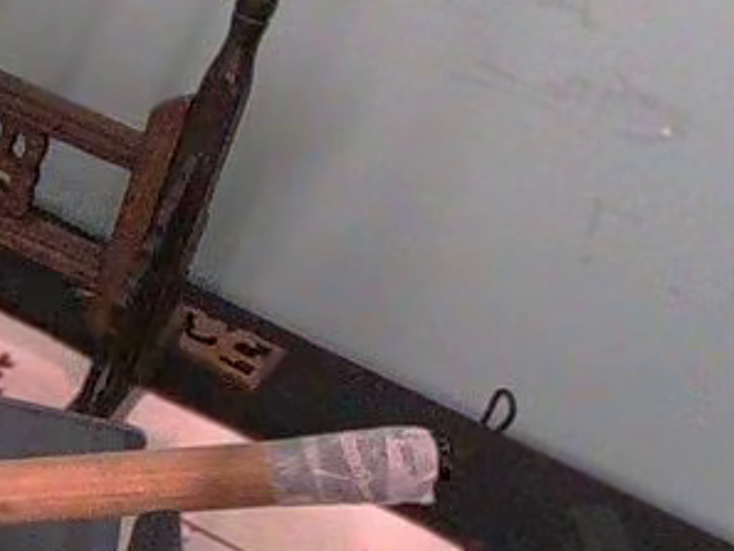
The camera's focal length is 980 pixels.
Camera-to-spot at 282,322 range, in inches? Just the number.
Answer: 18.0
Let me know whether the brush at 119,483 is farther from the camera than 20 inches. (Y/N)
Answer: N.
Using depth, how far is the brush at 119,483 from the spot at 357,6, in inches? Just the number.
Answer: 9.9
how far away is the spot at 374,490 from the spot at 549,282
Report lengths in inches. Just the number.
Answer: 9.6
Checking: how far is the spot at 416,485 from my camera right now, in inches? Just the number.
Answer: 7.6
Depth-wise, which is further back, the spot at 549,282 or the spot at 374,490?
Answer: spot at 549,282
